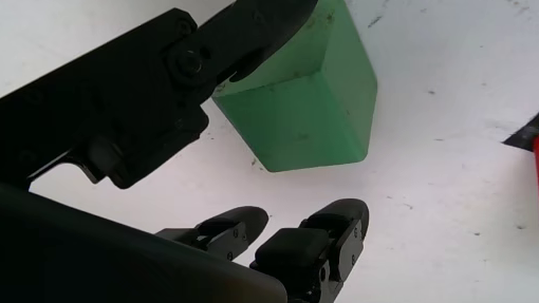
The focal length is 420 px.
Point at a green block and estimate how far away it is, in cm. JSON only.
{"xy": [301, 111], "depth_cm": 15.4}
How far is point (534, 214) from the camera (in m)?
0.236
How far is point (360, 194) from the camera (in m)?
0.269
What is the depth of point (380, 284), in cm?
37.0
